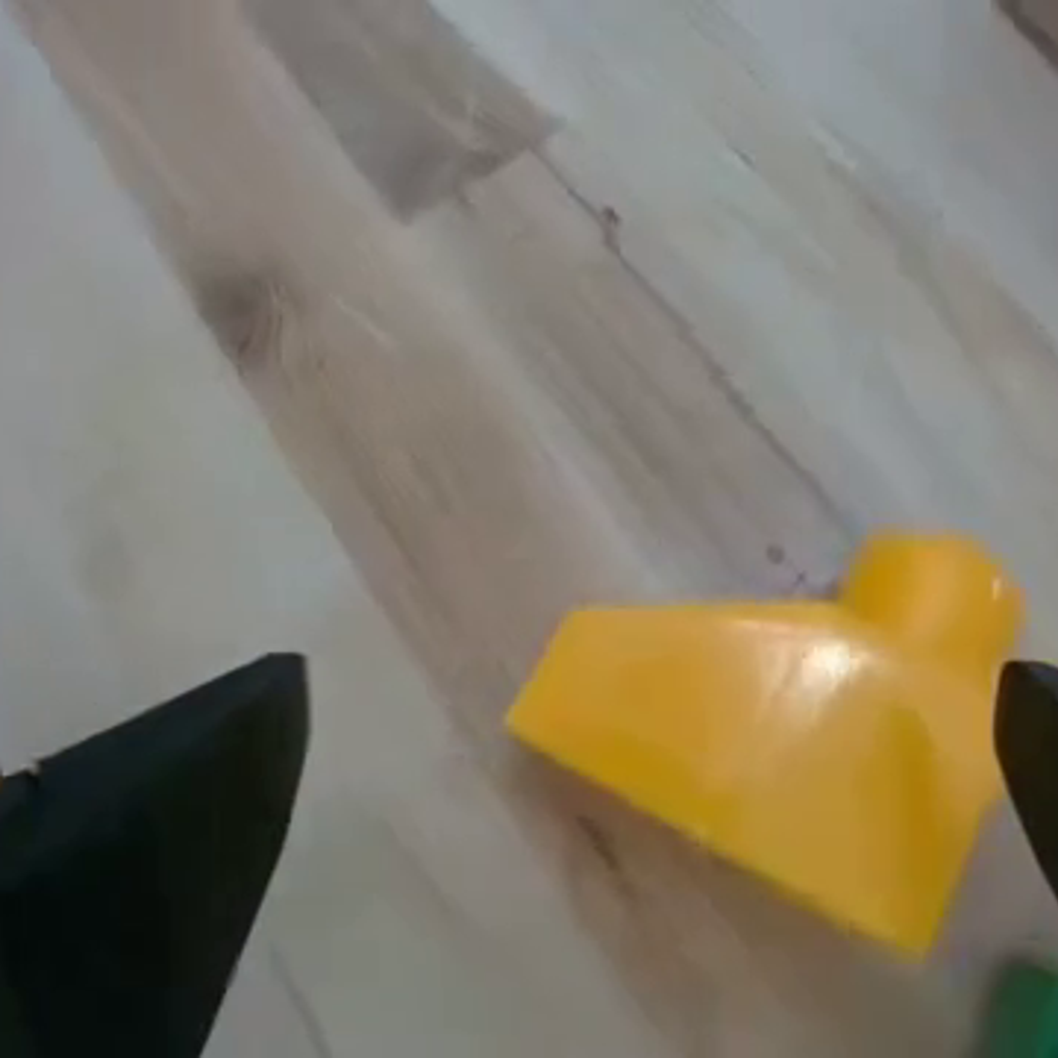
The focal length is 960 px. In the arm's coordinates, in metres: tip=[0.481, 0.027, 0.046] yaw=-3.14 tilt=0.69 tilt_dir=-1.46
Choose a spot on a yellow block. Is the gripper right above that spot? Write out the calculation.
Yellow block: at (780, 721)
Going straight down, the gripper lands at: (658, 722)
Gap right in the picture ≈ 0.017 m
Gap up in the picture ≈ 0.000 m
Picture right, in the arm's axes = (cos(yaw), sin(yaw)) = (cos(-3.14), sin(-3.14)) = (-1.000, -0.002)
Picture up, in the arm's axes = (-sin(yaw), cos(yaw)) = (0.002, -1.000)
Move = gap right × picture right + gap up × picture up = 0.017 × (-1.000, -0.002) + 0.000 × (0.002, -1.000) = (-0.017, 0.000) m
Goal = tip + move = (0.481, 0.027) + (-0.017, 0.000) = (0.464, 0.027) m
Length of the move = √((-0.017)² + 0.000²) = 0.017 m
Lined up (within 0.02 m)? 0.017 < 0.02, so yes
